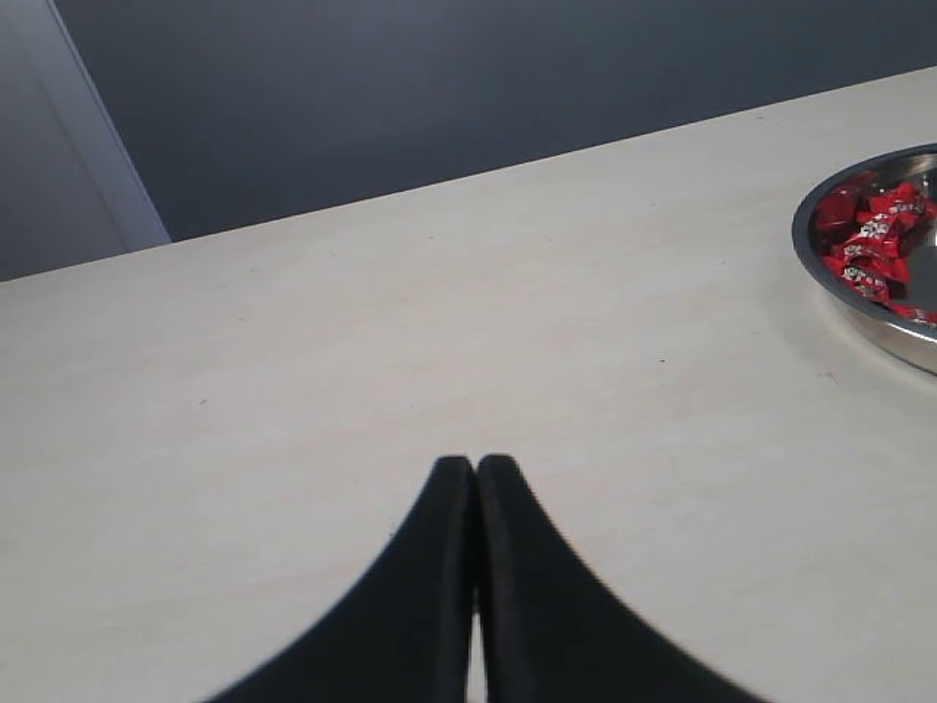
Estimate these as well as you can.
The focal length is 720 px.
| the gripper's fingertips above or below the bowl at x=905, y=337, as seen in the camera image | below |
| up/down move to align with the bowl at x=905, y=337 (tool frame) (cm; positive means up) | -6.1 |
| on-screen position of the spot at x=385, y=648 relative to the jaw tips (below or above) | below |
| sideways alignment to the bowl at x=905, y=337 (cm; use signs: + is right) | 21.2 |
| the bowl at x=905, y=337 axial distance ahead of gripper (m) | 0.228 |
